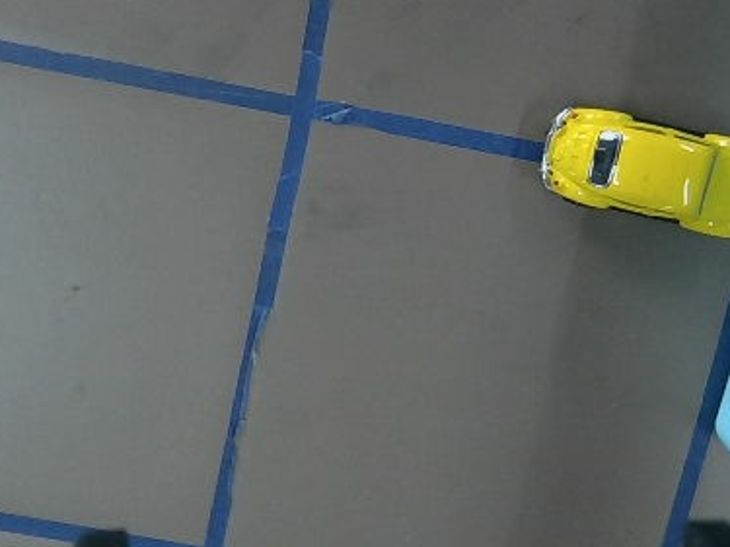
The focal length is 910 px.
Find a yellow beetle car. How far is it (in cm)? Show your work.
Location: (604, 160)
Endpoints: (644, 213), (664, 128)
Apparent size = sqrt((664 - 644)^2 + (213 - 128)^2) = 87 px
Real size ≈ 4.0 cm
Depth = focal length * real size / apparent size = 910 * 4.0 / 87 = 41.8 cm
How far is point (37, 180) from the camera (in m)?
0.44
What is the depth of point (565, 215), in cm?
45.6
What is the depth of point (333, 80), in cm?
44.0
